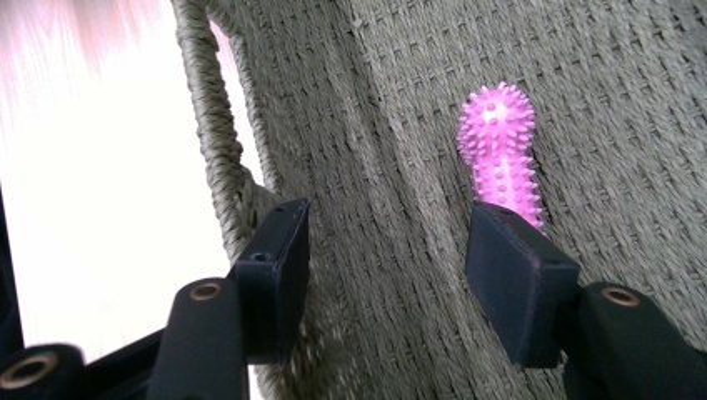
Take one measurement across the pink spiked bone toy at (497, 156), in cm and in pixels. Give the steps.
Physical size ≈ 2.7 cm
Opposite edges: (464, 159), (525, 154)
Apparent size = √((525 - 464)² + (159 - 154)²) = 61 px
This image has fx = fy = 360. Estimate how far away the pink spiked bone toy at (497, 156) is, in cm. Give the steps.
Depth = focal length × physical size / apparent size = 360 × 2.7 / 61 = 15.9 cm
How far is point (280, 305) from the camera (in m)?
0.073
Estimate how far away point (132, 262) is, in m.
0.250
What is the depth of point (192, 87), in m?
0.116
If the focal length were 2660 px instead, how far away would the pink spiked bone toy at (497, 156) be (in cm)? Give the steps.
Depth = focal length × physical size / apparent size = 2660 × 2.7 / 61 = 117.7 cm
